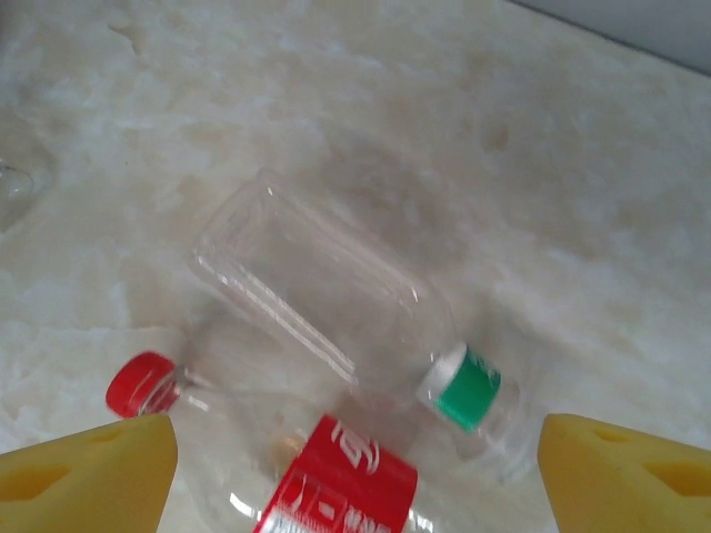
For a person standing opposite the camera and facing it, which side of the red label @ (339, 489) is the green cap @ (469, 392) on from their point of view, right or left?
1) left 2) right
1)
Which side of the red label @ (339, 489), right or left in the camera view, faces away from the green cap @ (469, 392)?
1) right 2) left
2)
